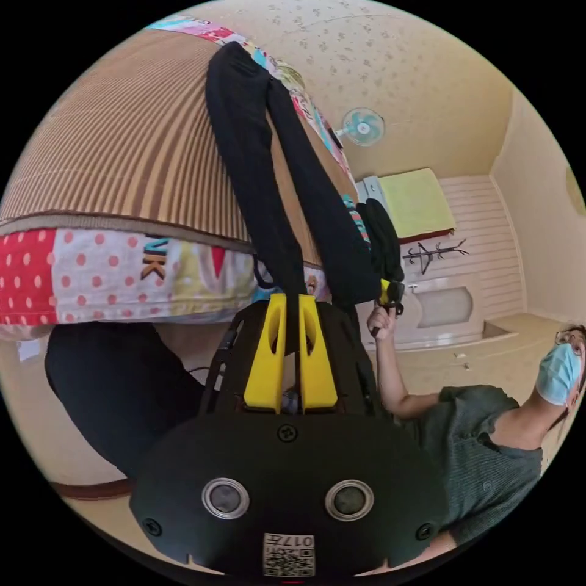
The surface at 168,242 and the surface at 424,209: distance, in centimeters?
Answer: 255.4
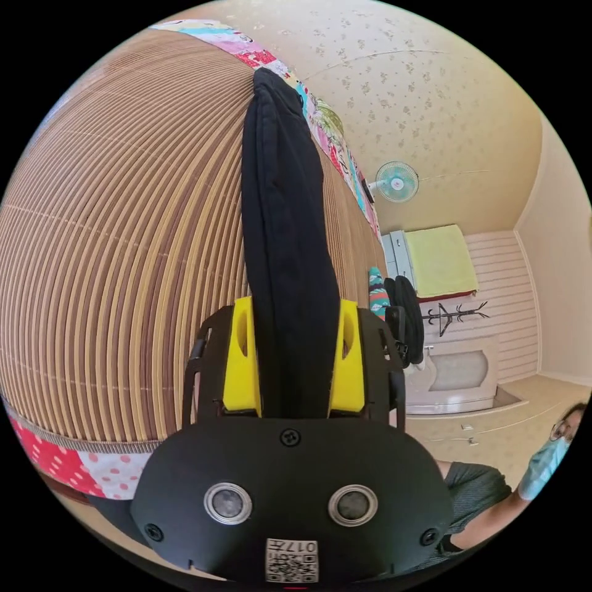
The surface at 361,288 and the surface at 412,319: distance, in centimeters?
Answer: 24.9
